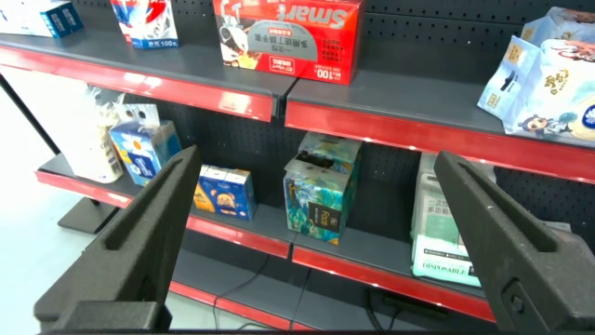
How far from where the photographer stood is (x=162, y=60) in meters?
0.552

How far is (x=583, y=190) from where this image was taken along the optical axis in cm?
70.8

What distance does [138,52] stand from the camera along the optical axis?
1.903 ft

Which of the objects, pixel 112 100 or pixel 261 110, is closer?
pixel 261 110

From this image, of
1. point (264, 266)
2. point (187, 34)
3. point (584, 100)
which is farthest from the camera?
point (264, 266)

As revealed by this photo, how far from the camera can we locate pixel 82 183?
33.27 inches

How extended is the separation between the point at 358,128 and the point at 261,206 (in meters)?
0.424

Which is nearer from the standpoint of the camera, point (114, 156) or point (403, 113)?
point (403, 113)

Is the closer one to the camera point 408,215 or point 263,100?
point 263,100

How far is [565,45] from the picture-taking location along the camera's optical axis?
1.140ft

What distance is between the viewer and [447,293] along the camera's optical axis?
649 mm

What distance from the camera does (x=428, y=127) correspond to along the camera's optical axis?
41.9 centimetres

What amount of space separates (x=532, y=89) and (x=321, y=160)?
0.377 meters

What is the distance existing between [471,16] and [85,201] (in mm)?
1513

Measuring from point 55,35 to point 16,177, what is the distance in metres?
1.148

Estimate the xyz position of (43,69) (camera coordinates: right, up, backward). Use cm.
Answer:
(-49.4, 20.9, -60.3)

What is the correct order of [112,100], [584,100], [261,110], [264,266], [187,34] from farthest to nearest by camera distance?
[264,266] > [112,100] > [187,34] > [261,110] > [584,100]

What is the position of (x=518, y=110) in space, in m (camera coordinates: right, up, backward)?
(0.287, 0.082, -0.384)

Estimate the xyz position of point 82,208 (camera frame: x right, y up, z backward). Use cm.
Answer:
(-89.6, -14.5, -129.3)

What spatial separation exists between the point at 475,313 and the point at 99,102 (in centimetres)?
98.8

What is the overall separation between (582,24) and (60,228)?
1633mm

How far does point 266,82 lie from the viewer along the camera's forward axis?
1.636 ft

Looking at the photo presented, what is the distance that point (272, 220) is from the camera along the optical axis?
76.9 cm
